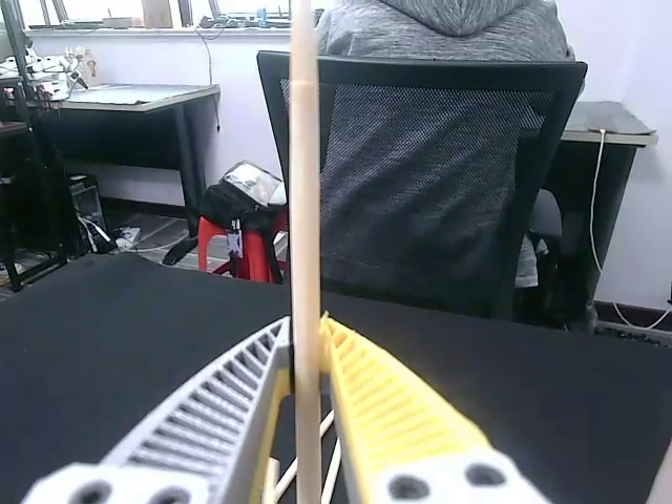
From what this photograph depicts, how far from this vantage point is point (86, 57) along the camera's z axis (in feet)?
6.665

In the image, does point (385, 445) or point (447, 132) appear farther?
point (447, 132)

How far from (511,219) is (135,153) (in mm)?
1769

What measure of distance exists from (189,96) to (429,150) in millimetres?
1380

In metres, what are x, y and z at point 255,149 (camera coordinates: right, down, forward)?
(-0.292, -0.410, 2.032)

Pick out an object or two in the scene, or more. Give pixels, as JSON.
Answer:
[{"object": "single wooden chopstick", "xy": [306, 158]}]

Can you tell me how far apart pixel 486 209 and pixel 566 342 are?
0.335m

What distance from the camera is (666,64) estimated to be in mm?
1306

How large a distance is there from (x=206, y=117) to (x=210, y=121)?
25 mm

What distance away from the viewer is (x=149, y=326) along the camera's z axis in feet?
1.506

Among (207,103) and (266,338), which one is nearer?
(266,338)

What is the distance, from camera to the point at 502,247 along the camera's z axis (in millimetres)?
779

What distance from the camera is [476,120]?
675 mm

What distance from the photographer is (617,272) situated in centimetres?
150.6

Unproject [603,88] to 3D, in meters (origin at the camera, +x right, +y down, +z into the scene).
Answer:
(0.840, -0.474, 1.443)

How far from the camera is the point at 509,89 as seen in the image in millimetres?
617

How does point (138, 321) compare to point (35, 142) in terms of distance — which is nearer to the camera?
point (138, 321)

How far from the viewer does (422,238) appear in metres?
0.778
